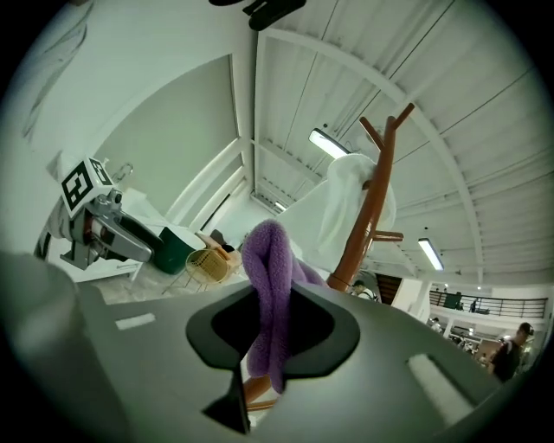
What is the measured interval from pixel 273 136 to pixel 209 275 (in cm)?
300.2

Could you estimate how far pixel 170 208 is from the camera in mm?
1827

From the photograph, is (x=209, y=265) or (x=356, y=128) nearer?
(x=356, y=128)

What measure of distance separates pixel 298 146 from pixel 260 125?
760mm

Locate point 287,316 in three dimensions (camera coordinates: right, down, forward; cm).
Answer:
(0.8, 7.1, 8.1)

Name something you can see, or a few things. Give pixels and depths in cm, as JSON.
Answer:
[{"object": "pole", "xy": [368, 208], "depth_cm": 17.7}, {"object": "cloth", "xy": [270, 286], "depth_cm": 8.6}]

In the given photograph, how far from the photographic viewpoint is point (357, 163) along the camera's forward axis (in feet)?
0.67

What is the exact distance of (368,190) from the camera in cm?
19.3

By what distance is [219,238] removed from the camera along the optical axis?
310.9 cm

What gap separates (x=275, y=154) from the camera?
236.0 cm

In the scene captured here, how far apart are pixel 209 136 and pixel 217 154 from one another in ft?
1.50

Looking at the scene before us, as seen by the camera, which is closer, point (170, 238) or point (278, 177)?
point (170, 238)

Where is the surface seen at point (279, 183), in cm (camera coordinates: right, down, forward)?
(5.8, -95.9, 366.8)

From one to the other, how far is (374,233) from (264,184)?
3.95m

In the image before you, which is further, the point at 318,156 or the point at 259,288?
the point at 318,156

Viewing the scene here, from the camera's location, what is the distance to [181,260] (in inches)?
58.79

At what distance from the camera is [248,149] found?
8.838 ft

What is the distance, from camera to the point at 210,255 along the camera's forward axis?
2.47 m
